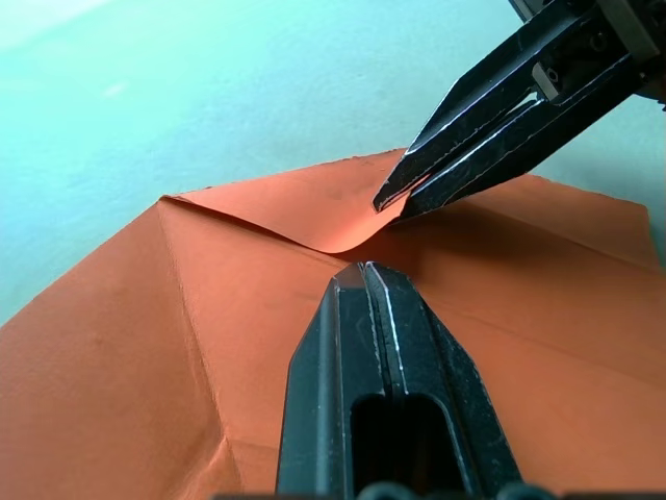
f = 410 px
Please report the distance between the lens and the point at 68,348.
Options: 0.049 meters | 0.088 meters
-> 0.088 meters
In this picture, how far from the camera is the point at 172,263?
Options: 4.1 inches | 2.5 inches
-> 4.1 inches
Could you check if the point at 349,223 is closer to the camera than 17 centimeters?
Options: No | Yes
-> Yes
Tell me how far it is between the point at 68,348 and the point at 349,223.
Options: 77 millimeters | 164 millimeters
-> 77 millimeters
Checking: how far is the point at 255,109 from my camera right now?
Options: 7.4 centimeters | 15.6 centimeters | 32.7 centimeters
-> 15.6 centimeters
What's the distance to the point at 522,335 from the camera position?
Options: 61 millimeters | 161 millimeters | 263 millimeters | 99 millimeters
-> 99 millimeters
